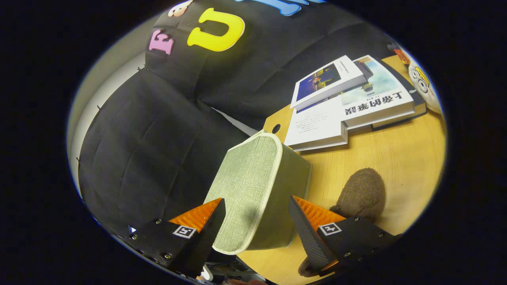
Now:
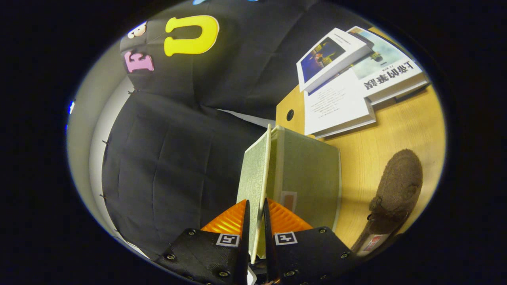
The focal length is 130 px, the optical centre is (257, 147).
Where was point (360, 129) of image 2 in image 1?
[333, 149]
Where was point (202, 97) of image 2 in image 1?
[202, 92]
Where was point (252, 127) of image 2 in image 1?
[237, 132]
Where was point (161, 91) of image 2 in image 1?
[167, 76]
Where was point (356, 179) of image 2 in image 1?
[321, 191]
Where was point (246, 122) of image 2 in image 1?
[234, 126]
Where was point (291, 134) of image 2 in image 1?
moved
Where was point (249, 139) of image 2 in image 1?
[232, 143]
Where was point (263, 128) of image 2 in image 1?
[248, 135]
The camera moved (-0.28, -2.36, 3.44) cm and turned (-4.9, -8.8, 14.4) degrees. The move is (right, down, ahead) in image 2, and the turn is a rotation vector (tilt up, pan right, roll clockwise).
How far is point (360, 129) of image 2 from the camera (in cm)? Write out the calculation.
Match in image 1: (333, 149)
Lens distortion: too large to triangulate
Depth by eye ≈ 21.5 cm
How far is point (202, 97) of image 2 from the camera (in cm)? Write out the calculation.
Match in image 1: (202, 92)
Lens distortion: too large to triangulate
Depth by eye ≈ 81.1 cm
